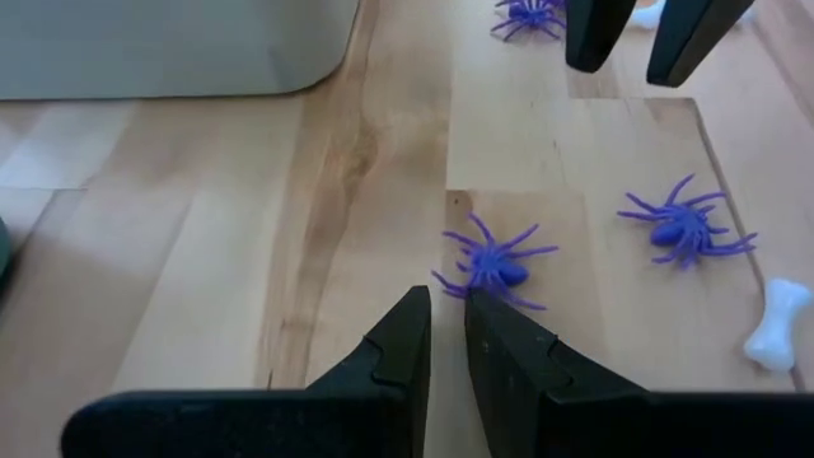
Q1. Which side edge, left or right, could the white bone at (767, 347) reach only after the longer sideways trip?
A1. left

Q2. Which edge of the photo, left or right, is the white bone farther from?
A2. left

